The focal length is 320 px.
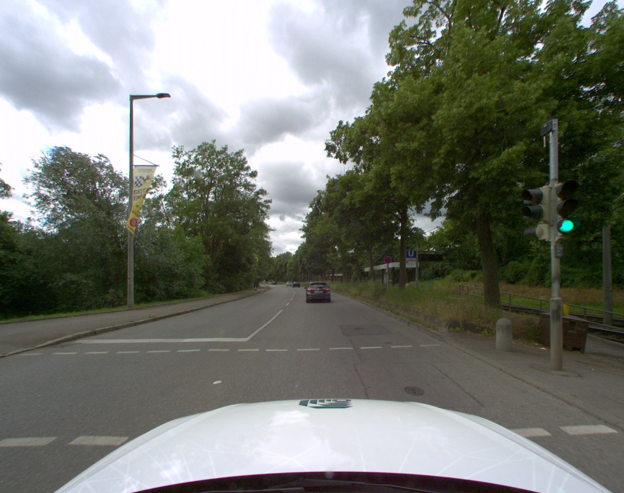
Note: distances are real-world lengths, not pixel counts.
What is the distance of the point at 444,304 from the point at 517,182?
4976mm

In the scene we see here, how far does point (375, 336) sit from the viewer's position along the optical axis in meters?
8.66

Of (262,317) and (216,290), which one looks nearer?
(262,317)

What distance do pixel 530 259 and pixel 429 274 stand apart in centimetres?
2587

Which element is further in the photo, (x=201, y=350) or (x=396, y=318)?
(x=396, y=318)

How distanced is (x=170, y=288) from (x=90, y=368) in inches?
818

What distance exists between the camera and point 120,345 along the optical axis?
8076mm

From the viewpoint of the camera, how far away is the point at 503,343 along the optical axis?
253 inches

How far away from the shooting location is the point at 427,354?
20.5 ft

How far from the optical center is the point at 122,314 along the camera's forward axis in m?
15.0

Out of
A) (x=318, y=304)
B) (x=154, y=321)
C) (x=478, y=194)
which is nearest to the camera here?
(x=478, y=194)

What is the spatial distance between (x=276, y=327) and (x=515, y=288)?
90.0 ft

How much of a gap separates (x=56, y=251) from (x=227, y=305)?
38.4ft

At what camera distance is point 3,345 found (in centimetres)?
786

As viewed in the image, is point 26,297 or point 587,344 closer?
point 587,344

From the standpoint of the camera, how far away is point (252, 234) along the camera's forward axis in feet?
142

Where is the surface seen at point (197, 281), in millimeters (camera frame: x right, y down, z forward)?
(-10246, 3156, 28729)

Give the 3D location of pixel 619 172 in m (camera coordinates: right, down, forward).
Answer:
(6.74, -1.59, 7.00)

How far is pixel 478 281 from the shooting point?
3817cm

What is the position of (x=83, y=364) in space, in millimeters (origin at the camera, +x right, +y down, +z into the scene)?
(-4471, 2300, 6168)

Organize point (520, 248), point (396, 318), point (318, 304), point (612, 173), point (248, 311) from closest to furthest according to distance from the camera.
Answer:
point (612, 173) → point (396, 318) → point (248, 311) → point (318, 304) → point (520, 248)

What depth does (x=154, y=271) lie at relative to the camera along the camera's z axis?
23322mm

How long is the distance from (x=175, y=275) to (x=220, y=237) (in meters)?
10.8
